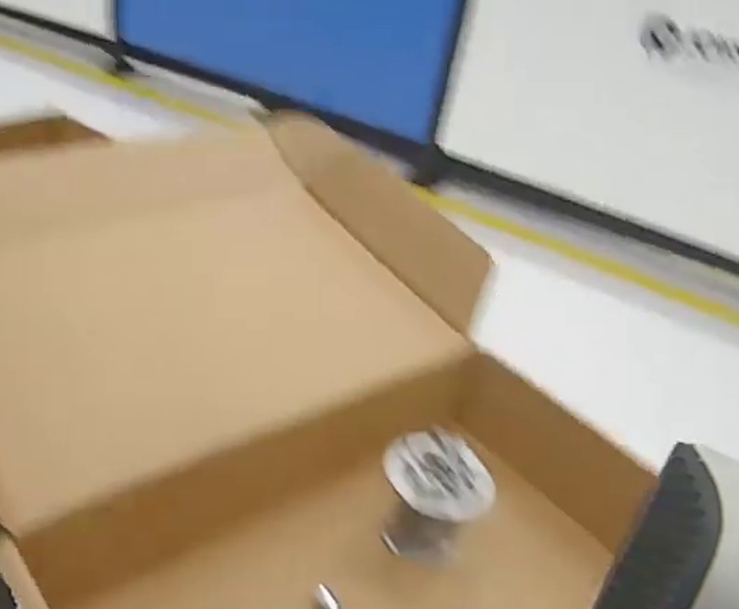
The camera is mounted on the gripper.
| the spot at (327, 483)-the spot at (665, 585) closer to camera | The spot at (665, 585) |
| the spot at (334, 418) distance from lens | 363 millimetres |
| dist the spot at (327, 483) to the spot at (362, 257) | 151 millimetres |
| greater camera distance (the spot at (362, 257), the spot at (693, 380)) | The spot at (693, 380) |
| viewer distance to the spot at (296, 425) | 346 millimetres |
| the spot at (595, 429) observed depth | 390 millimetres |
